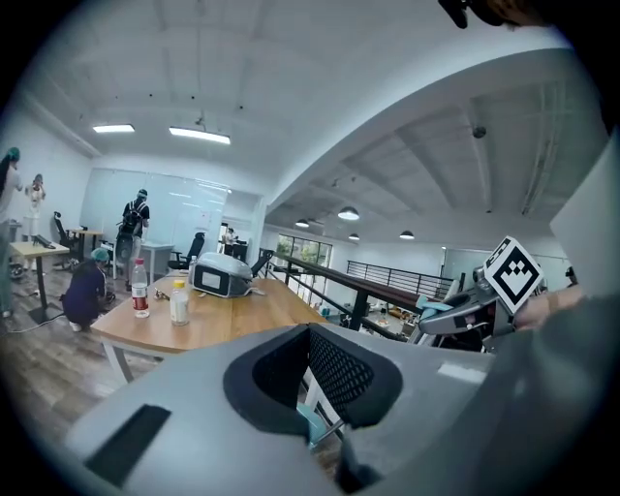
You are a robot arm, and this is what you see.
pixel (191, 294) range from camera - 2.3 feet
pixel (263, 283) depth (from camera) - 4.1 feet
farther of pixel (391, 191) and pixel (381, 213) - pixel (381, 213)
